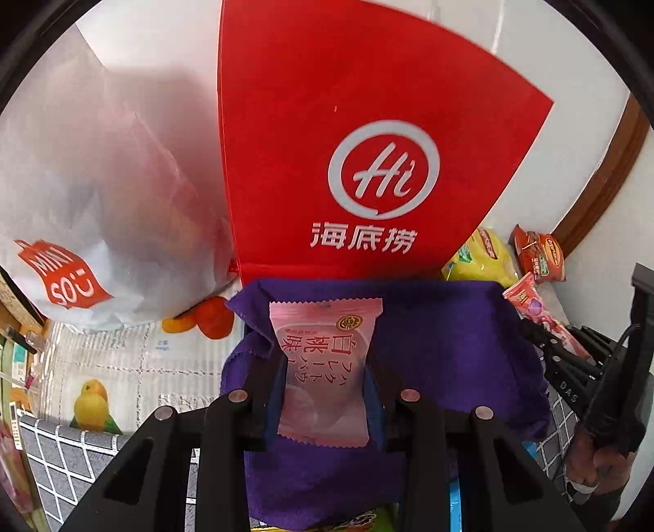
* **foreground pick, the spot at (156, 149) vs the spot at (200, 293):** the spot at (156, 149)
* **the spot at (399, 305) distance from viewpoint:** 27.3 centimetres
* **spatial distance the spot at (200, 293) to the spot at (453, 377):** 28.1 centimetres
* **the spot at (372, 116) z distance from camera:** 12.5 centimetres
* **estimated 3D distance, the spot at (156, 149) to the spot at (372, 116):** 16.3 centimetres
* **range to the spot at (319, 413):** 10.4 centimetres
